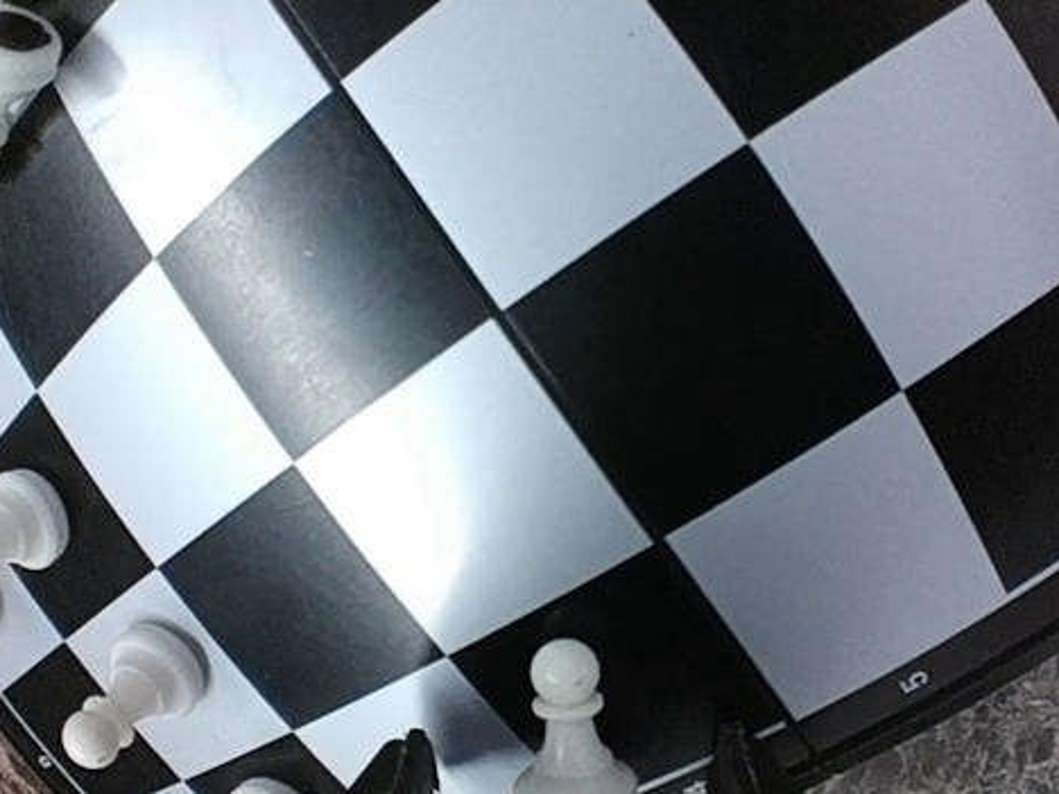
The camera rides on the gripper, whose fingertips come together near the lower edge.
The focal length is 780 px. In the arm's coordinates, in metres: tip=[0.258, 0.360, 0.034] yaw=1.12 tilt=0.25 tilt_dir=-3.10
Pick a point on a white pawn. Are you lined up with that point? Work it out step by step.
White pawn: pixel (573, 752)
Where the gripper would land: (572, 775)
Offset right in the image ≈ 0.000 m
Offset up in the image ≈ 0.004 m
Image right, in the arm's axes = (cos(yaw), sin(yaw)) = (cos(1.12), sin(1.12)) = (0.436, 0.900)
Image up, in the arm's axes = (-sin(yaw), cos(yaw)) = (-0.900, 0.436)
Move = offset right × image right + offset up × image up = 0.000 × (0.436, 0.900) + 0.004 × (-0.900, 0.436) = (-0.004, 0.002) m
New position = tip + move = (0.258, 0.360) + (-0.004, 0.002) = (0.254, 0.362) m
Distance to move = √((-0.004)² + 0.002²) = 0.004 m
Lined up (within 0.02 m)? 0.004 < 0.02, so yes
